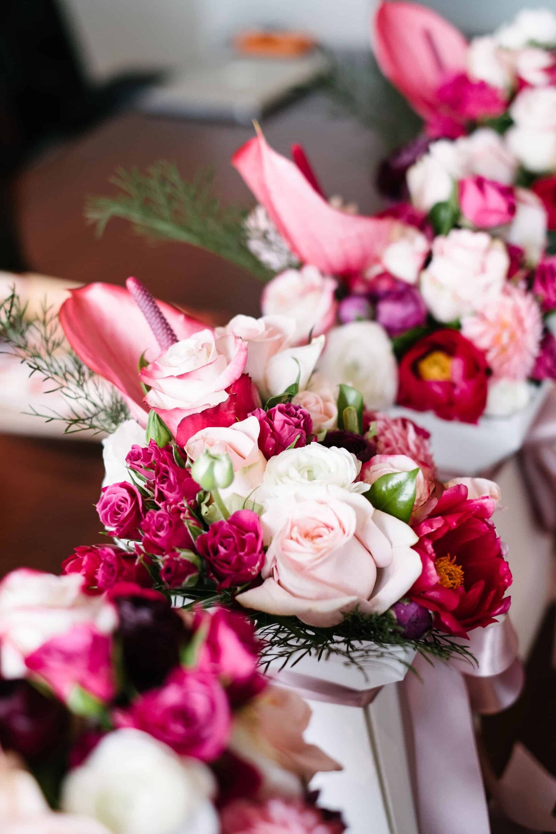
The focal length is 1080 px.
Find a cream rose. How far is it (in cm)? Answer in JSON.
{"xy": [332, 558], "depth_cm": 51.0}
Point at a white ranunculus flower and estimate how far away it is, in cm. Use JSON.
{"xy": [309, 472], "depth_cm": 52.9}
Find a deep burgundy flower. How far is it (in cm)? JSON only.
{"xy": [461, 564], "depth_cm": 55.8}
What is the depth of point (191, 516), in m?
0.534
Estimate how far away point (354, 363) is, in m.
0.756
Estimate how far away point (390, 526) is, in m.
0.535
